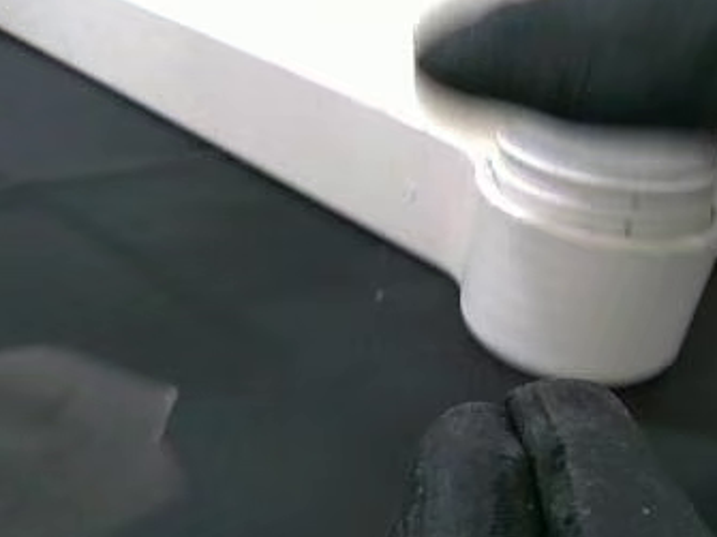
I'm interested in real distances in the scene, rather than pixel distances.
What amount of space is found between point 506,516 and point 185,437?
104mm

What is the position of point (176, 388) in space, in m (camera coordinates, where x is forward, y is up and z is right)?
(0.175, -0.024, -0.035)

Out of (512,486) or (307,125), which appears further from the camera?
(307,125)

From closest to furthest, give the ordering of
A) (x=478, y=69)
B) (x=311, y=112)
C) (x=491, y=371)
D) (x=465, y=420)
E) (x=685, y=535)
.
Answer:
(x=685, y=535)
(x=465, y=420)
(x=478, y=69)
(x=491, y=371)
(x=311, y=112)

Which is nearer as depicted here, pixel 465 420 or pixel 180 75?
pixel 465 420

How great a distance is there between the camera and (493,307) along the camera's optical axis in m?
0.193

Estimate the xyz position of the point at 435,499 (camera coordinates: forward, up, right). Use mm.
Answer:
(72, -20, 7)

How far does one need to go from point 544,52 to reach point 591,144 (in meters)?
0.031

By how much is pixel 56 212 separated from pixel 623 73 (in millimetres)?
158

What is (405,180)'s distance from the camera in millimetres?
229

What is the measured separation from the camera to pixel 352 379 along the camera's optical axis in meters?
0.183

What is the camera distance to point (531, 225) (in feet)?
0.582

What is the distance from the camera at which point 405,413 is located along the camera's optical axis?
6.84 inches

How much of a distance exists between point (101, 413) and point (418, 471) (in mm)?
96

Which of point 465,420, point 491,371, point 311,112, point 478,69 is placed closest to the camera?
point 465,420

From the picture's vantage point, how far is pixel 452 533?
2.59 inches

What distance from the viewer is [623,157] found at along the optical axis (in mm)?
165

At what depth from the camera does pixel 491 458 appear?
0.247ft

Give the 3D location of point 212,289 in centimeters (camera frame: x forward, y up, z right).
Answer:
(21.1, -0.6, -3.3)

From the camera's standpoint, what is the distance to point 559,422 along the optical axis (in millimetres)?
79

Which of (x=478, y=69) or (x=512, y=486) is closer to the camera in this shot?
(x=512, y=486)
